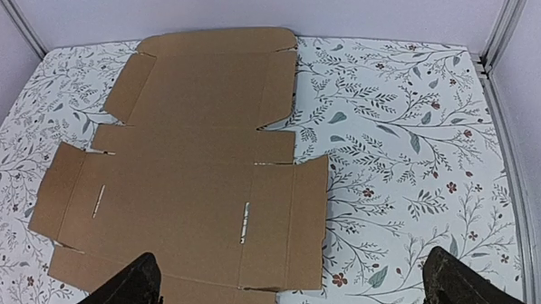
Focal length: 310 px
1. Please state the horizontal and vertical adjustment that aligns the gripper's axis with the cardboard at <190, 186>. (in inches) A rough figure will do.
left by 6 and down by 8
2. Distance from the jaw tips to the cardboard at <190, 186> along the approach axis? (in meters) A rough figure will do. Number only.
0.29
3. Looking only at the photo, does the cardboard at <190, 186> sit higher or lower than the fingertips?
higher
